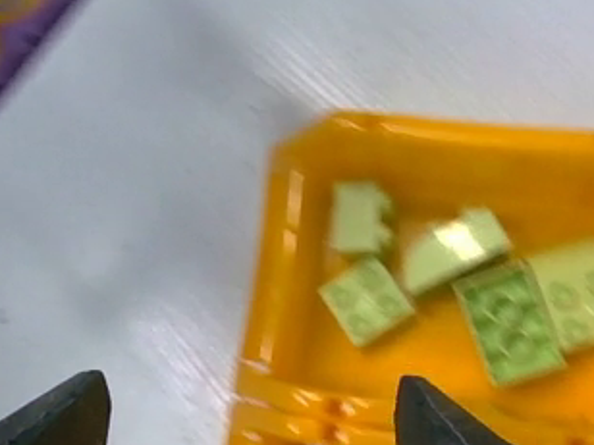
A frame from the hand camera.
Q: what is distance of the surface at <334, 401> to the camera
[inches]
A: 11.2 inches.
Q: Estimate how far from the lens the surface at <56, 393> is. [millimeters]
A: 127 millimeters.
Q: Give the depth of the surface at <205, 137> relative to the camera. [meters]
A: 0.407 meters.
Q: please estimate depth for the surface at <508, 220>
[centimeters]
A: 35.3 centimeters.
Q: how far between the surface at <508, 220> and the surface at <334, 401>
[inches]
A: 5.0 inches.
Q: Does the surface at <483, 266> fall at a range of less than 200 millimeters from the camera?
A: No.
